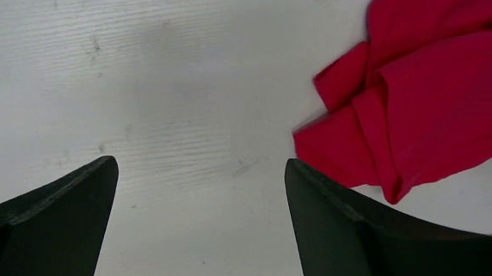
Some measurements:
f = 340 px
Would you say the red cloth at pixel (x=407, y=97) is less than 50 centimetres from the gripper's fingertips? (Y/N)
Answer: Y
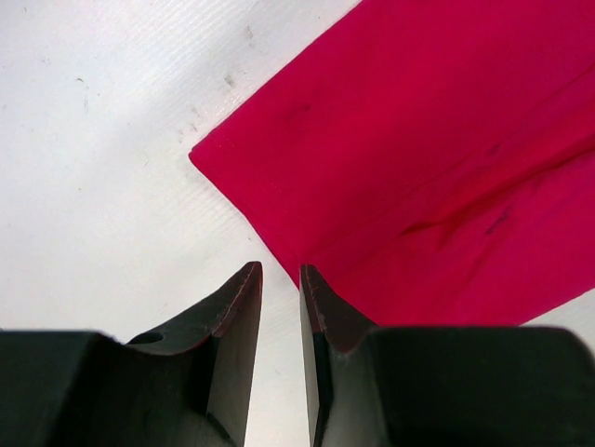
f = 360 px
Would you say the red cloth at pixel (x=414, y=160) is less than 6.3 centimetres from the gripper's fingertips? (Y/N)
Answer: N
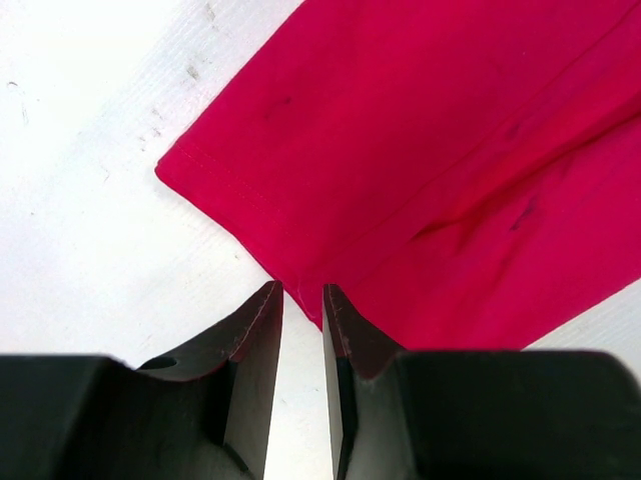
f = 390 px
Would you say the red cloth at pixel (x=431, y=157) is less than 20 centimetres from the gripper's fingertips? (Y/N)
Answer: Y
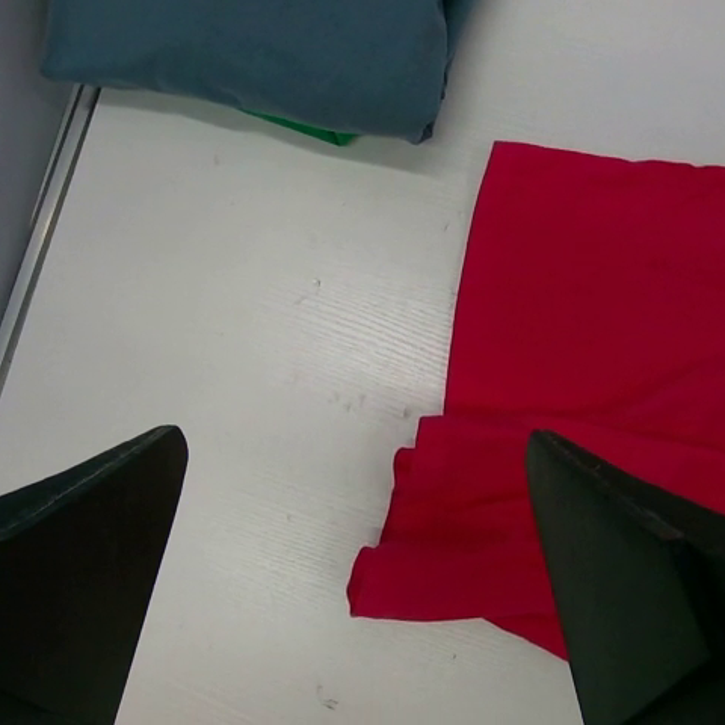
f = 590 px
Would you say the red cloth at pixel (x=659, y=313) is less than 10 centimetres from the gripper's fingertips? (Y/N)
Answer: N
